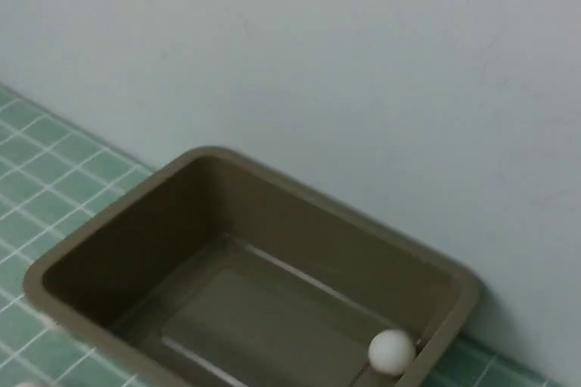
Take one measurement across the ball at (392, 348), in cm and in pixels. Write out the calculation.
Physical span ≈ 4.1 cm
Edges: (376, 371), (405, 332)
Span in the image = √((405 − 376)² + (371 − 332)²) = 49 px
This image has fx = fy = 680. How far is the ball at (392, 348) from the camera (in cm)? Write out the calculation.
Distance from the camera = focal length × physical span ÷ span in the image = 680 × 4.1 ÷ 49 = 56.9 cm
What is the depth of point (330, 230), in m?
0.603
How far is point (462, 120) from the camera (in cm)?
46.4
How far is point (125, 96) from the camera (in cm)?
68.8
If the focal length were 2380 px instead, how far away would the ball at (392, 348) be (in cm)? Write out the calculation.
Distance from the camera = focal length × physical span ÷ span in the image = 2380 × 4.1 ÷ 49 = 199.1 cm
